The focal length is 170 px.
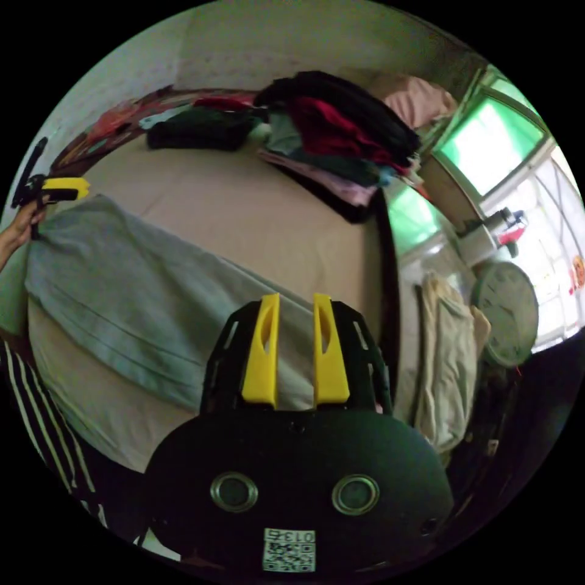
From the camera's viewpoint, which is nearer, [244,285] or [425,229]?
[244,285]

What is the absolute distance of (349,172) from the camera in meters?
0.459

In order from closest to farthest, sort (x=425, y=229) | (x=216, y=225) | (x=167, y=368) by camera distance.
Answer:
(x=167, y=368) → (x=216, y=225) → (x=425, y=229)

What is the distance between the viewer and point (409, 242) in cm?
49.6

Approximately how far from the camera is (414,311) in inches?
15.72

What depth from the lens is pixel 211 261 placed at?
1.045ft

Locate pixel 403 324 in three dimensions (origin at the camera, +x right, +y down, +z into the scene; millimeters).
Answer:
(268, 64, 373)

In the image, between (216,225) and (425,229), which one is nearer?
(216,225)

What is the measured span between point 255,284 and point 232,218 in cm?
22.2

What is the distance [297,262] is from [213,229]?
0.231 m

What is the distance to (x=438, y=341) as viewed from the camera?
36.2 cm

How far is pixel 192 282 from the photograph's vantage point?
296mm

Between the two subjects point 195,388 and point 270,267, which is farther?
point 270,267

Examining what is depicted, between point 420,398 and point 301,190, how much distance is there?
2.321ft

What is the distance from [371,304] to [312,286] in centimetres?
18.4

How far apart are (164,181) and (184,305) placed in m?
0.447

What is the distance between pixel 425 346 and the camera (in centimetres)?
36.1

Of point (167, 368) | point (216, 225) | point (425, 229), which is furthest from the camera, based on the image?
point (425, 229)

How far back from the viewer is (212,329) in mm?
284

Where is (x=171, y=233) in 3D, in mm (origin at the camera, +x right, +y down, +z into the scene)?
(-298, -158, 334)

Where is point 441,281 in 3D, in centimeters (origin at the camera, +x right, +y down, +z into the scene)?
(46.5, -5.5, 42.4)

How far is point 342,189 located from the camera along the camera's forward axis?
1.631ft

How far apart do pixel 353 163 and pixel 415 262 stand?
374 millimetres
